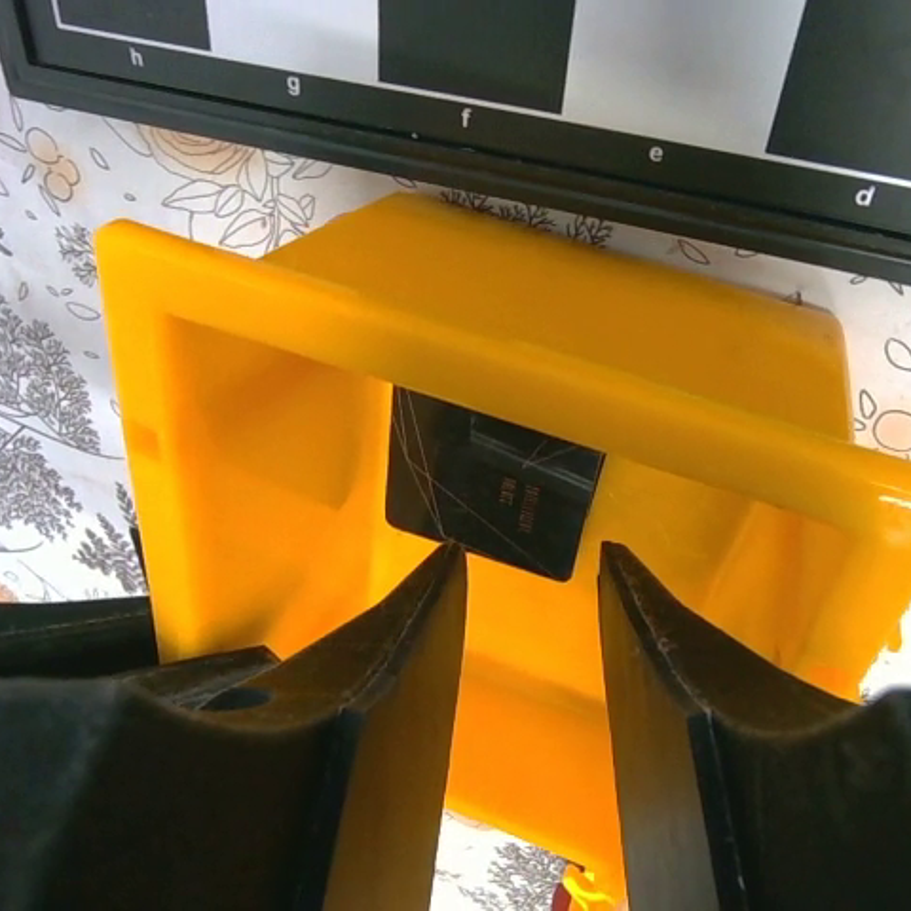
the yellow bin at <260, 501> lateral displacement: Left 5 centimeters
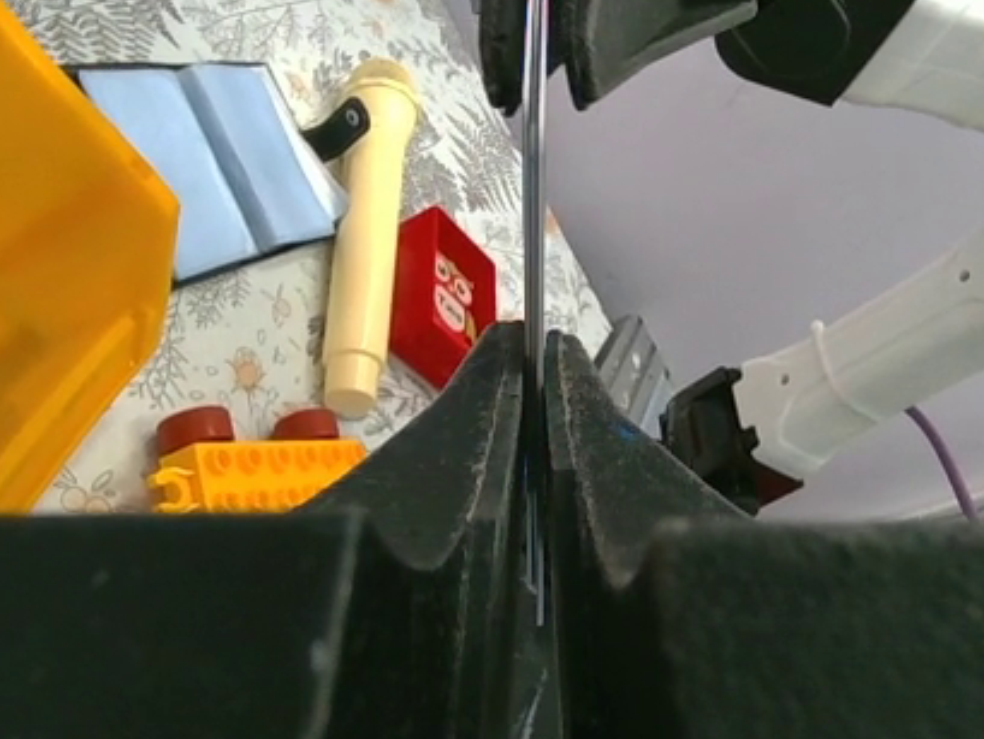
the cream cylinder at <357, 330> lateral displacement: Left 9 centimeters
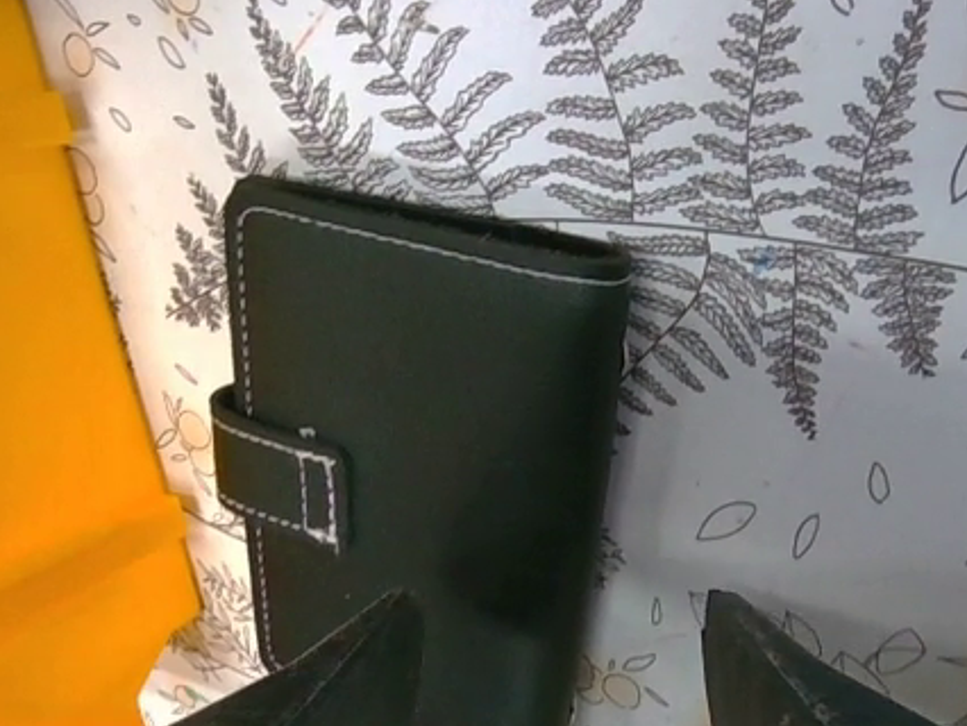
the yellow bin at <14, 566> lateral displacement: Left 11 centimeters
